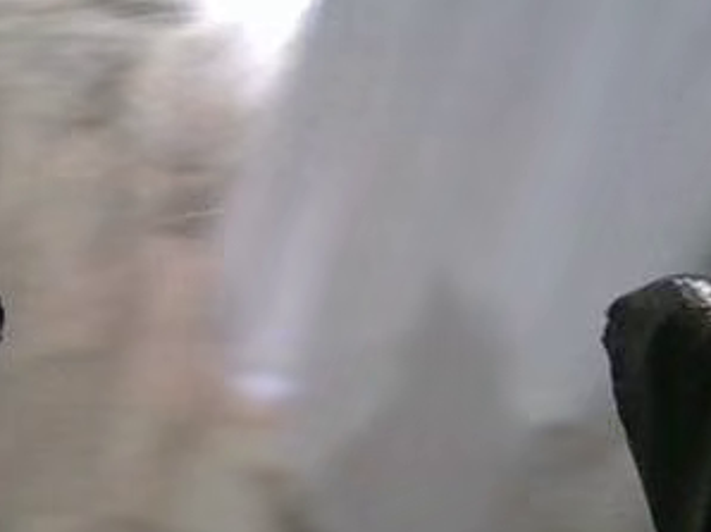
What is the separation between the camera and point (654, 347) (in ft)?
0.319

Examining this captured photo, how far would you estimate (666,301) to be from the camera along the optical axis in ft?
0.322

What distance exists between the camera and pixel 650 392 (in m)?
0.098

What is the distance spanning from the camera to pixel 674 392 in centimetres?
9.3

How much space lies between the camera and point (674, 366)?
3.67 inches

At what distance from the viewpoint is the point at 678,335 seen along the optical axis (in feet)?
0.305

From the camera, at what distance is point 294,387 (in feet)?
3.024

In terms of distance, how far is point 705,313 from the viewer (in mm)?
92

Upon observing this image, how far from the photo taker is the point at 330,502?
94.6 centimetres
